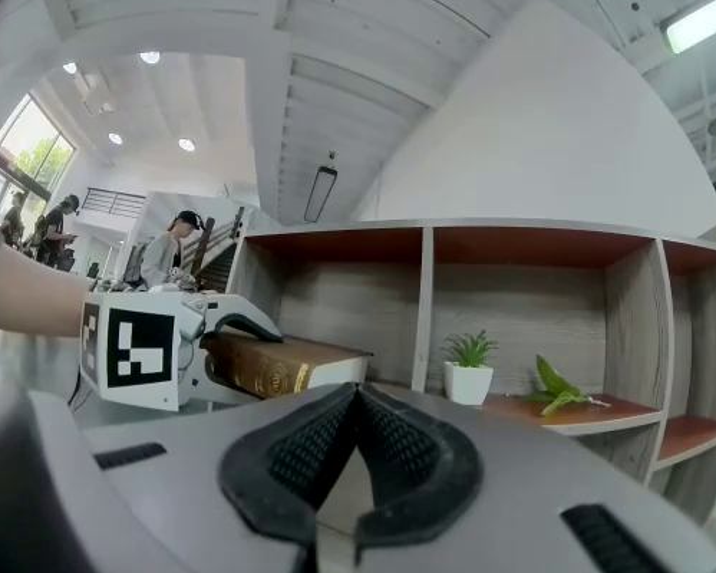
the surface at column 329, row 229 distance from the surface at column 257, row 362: 18.7 cm
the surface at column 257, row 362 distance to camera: 19.7 cm
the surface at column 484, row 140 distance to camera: 80.0 cm
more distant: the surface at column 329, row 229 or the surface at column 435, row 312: the surface at column 435, row 312
